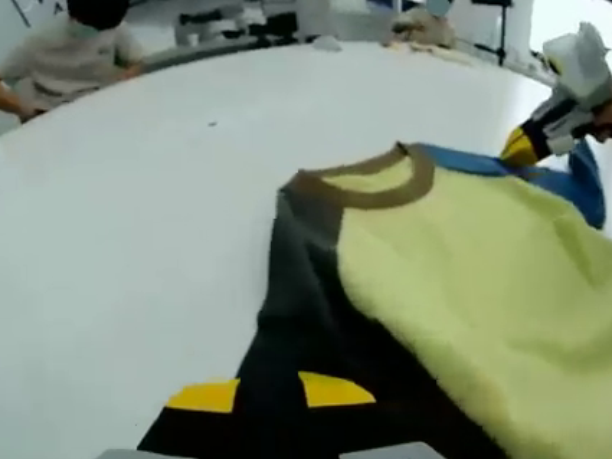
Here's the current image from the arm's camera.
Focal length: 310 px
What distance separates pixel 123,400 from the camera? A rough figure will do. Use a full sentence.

Pixel 123,400 appears at a camera distance of 0.11 m.

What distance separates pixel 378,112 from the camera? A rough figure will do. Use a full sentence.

Pixel 378,112 appears at a camera distance of 0.40 m.

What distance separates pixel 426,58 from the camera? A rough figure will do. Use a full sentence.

Pixel 426,58 appears at a camera distance of 1.03 m.

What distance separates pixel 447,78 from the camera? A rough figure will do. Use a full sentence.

Pixel 447,78 appears at a camera distance of 0.70 m.

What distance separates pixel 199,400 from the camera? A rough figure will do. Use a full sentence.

Pixel 199,400 appears at a camera distance of 0.08 m.

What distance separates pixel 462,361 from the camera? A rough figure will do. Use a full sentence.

Pixel 462,361 appears at a camera distance of 0.11 m.

